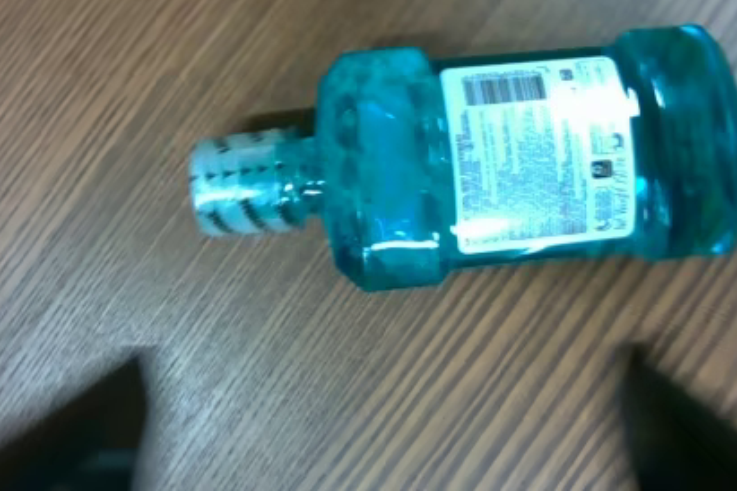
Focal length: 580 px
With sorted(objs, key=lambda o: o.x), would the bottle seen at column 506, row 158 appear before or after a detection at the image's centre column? after
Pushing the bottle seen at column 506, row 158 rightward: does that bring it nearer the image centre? no
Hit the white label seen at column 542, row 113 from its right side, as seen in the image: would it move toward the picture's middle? yes
